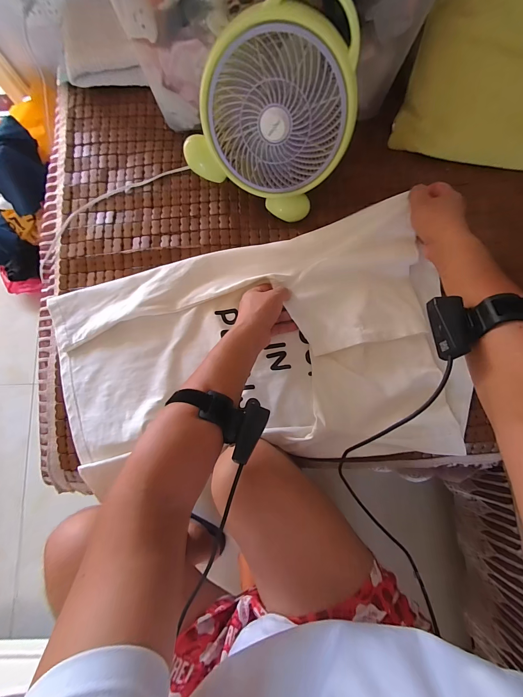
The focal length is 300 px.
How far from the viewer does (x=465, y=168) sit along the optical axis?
1.838ft

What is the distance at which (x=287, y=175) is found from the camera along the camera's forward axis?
1.515ft

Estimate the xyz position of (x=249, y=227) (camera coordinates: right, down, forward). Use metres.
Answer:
(-0.021, -0.217, 0.536)

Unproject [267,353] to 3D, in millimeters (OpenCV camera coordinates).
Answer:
(11, 9, 505)

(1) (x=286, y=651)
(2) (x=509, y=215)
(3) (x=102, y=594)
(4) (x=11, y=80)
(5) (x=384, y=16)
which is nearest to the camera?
(3) (x=102, y=594)

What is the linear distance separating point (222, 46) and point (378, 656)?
0.662 m

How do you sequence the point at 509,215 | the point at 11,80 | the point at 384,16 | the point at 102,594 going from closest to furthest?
1. the point at 102,594
2. the point at 384,16
3. the point at 509,215
4. the point at 11,80

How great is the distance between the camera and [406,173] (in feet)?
1.836

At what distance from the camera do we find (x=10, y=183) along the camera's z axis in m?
0.710

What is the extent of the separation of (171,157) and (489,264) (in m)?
0.550

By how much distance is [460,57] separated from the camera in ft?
1.543

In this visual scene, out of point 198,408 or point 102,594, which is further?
point 198,408

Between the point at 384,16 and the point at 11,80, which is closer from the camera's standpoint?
the point at 384,16

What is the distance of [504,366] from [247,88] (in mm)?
448

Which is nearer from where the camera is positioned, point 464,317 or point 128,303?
point 464,317

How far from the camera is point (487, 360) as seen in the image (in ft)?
1.054

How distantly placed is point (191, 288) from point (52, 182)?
0.388 meters

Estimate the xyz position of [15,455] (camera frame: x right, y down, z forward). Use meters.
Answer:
(-0.883, 0.382, 1.075)

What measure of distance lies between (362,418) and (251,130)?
46.1cm

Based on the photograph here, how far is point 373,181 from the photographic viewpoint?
0.551 metres

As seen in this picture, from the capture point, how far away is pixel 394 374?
19.14 inches

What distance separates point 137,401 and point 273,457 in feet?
0.802

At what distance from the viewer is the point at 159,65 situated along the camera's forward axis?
463mm
